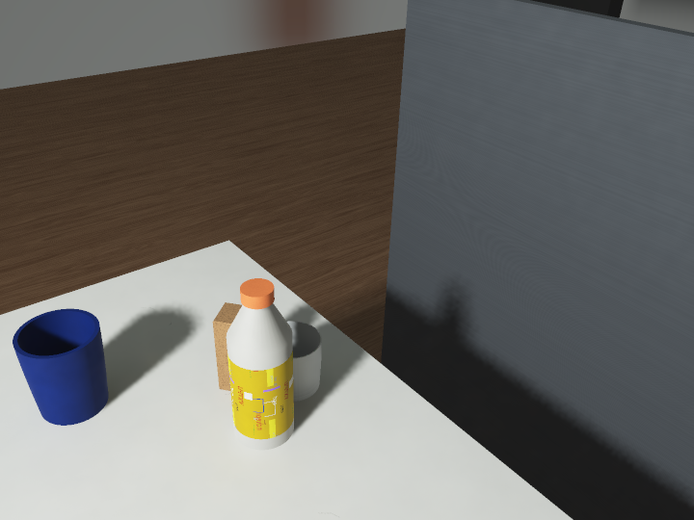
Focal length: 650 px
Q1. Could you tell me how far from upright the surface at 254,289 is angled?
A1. roughly 90 deg

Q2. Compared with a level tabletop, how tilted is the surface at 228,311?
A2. roughly 0 deg

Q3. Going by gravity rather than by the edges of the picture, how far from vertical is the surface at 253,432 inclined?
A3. roughly 0 deg

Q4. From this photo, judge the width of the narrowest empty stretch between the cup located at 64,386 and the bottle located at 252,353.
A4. roughly 13.6 cm

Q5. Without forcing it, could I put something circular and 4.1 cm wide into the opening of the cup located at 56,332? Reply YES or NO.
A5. YES

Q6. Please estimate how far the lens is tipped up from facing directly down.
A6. roughly 58 deg

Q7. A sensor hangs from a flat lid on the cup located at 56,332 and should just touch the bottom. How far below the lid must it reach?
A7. roughly 8.9 cm

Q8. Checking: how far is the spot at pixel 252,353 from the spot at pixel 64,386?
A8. roughly 20.1 cm

